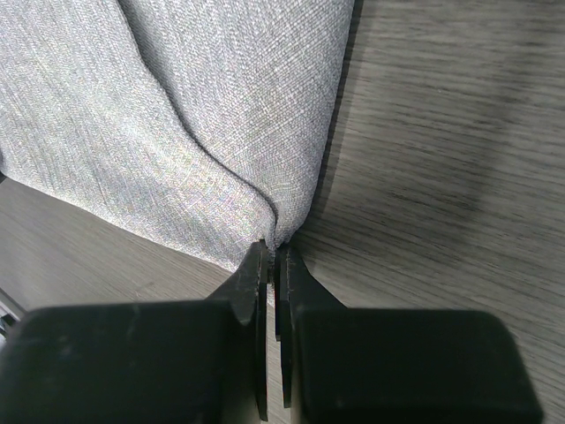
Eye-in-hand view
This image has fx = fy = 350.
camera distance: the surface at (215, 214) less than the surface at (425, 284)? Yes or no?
No.
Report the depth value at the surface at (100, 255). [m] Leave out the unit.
0.267
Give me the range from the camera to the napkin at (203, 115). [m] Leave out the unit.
0.143
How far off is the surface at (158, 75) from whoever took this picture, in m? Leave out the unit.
0.149
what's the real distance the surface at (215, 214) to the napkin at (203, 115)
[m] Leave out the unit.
0.043
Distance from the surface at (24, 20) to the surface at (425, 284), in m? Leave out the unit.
0.243
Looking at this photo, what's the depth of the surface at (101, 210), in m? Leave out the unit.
0.204
